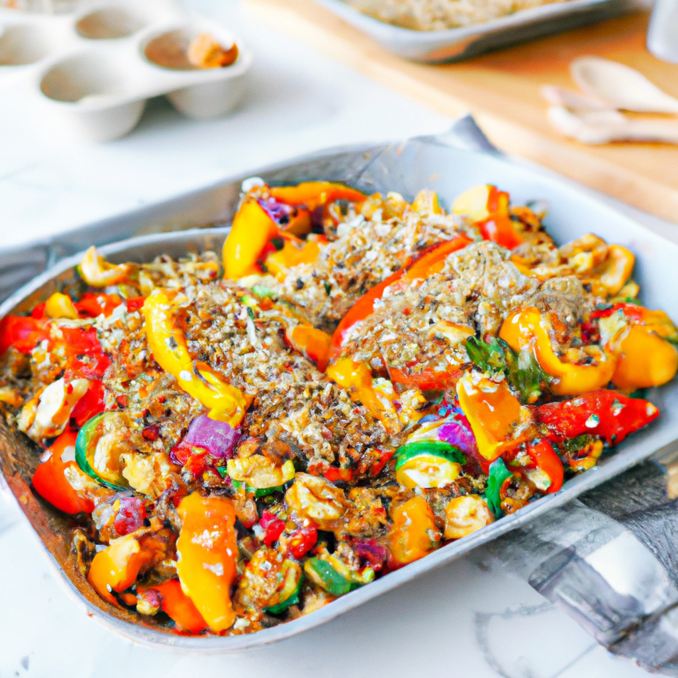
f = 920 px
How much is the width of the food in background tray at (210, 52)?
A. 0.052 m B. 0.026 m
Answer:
B
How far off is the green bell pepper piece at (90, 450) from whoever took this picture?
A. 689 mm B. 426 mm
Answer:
B
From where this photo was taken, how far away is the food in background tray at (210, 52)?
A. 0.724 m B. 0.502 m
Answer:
A
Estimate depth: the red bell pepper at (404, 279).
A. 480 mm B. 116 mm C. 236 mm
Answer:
A
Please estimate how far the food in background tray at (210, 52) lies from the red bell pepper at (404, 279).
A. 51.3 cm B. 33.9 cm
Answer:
B
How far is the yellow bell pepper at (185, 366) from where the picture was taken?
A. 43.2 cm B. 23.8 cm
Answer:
A
